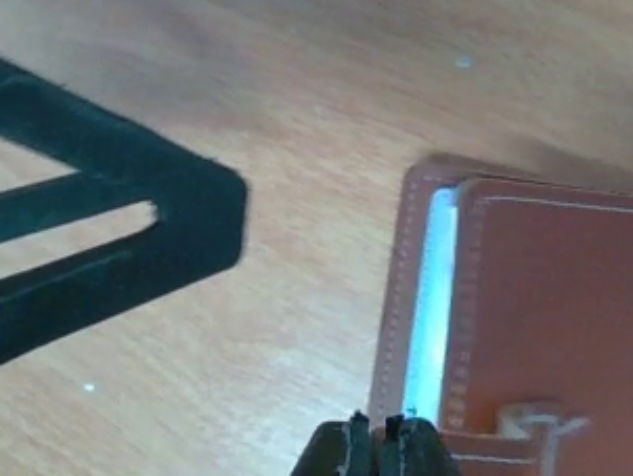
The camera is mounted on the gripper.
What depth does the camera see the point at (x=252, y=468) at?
24.2cm
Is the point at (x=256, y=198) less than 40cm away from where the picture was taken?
yes
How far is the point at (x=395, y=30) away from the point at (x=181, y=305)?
10.3cm
